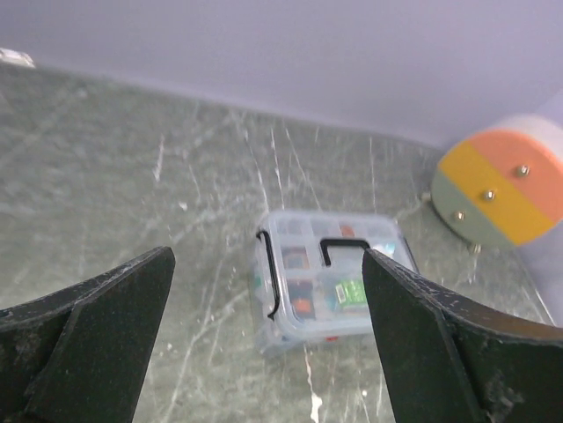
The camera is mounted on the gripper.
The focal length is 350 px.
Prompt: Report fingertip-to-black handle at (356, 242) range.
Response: Approximately 34.2 cm.

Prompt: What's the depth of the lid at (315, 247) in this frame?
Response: Depth: 44.9 cm.

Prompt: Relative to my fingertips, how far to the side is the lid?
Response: Something like 4.1 cm to the right.

